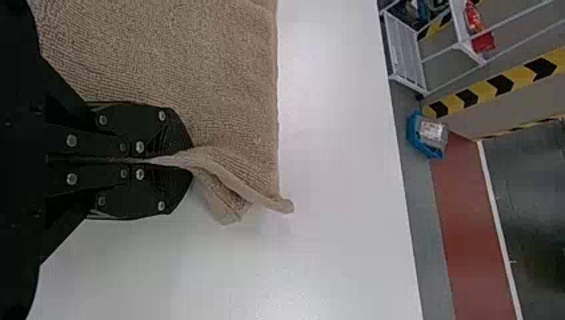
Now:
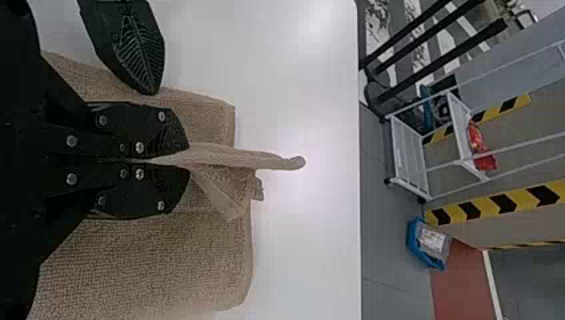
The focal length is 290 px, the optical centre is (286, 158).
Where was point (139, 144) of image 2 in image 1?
on the gripper
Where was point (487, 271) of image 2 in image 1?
[481, 159]
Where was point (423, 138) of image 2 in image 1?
[418, 33]
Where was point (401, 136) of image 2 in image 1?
[396, 32]
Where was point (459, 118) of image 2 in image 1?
[456, 1]
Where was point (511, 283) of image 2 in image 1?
[502, 168]
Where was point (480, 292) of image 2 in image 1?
[475, 177]
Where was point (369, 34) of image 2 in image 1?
out of view
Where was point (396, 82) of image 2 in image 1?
out of view
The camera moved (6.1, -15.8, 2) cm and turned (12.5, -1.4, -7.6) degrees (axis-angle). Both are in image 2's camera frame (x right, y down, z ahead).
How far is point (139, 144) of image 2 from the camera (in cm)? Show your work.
Same point in image 1: it moves with the camera, so can't triangulate
Estimated depth ≈ 17.7 cm
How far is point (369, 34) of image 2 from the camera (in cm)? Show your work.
Same point in image 1: out of view, so can't triangulate
Estimated depth ≈ 257.5 cm
